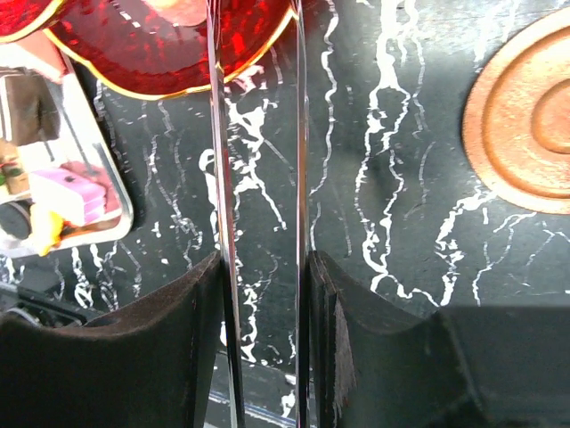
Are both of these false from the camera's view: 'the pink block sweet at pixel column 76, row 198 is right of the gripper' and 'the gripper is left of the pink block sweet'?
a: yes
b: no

a

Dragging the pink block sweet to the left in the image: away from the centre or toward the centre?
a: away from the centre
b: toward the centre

a

